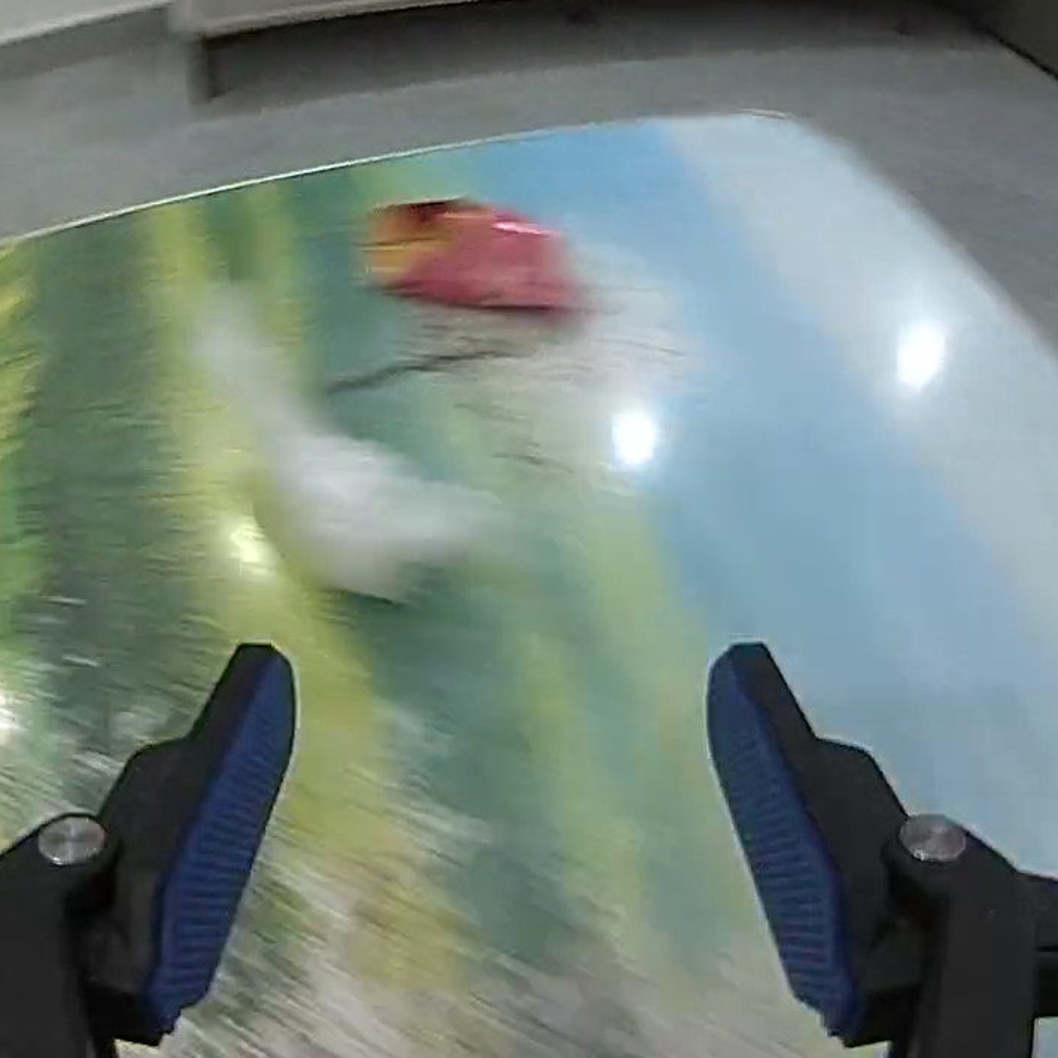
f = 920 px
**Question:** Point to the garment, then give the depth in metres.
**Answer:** I can't spot any garment.

